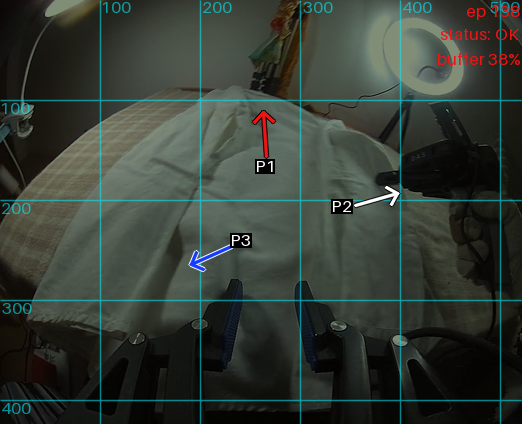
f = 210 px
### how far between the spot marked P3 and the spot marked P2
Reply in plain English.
The Euclidean distance from the spot marked P3 to the spot marked P2 measures 0.241 meters.

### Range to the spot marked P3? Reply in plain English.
The distance from the camera to the spot marked P3 comes out to 0.118 meters.

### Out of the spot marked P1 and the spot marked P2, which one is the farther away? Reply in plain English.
For the spot marked P1 versus the spot marked P2, the deeper object is the spot marked P1.

